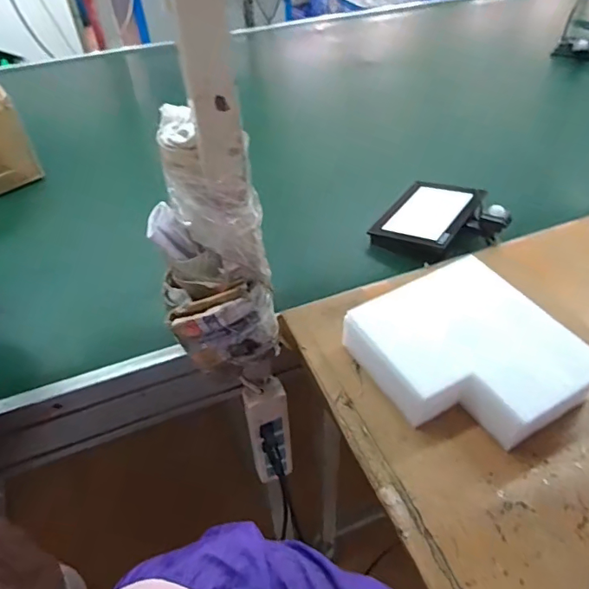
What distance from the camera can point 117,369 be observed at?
0.636 metres

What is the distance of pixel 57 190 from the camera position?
213.8cm

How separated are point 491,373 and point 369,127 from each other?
194.1 cm

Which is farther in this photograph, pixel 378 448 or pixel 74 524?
pixel 74 524

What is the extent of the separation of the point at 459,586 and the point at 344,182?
2129 mm

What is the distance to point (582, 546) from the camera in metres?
0.442

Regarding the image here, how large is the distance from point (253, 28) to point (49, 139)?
953 mm

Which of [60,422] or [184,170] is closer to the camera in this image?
[184,170]

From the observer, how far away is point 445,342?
0.558 meters

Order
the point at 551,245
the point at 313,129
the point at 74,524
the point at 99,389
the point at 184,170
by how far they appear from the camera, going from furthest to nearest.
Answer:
the point at 313,129 > the point at 74,524 > the point at 551,245 > the point at 99,389 > the point at 184,170

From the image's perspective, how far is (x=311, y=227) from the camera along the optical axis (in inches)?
99.28

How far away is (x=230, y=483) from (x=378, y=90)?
5.827 feet

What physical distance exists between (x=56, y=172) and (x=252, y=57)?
0.987 meters

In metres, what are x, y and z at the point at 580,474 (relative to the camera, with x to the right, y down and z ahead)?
(0.287, 0.180, 0.491)

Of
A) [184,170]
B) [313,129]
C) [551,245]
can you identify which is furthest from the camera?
[313,129]

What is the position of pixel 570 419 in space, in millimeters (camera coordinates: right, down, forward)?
(304, 138, 541)

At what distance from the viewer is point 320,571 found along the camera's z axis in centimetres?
35.0

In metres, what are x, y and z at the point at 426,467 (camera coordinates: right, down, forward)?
(0.134, 0.176, 0.499)

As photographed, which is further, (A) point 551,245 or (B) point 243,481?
(B) point 243,481

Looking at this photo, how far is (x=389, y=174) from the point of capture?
7.498 ft

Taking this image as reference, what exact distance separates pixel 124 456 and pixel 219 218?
87.3 centimetres

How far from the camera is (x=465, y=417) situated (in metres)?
0.546

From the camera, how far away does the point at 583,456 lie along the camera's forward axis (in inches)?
19.95
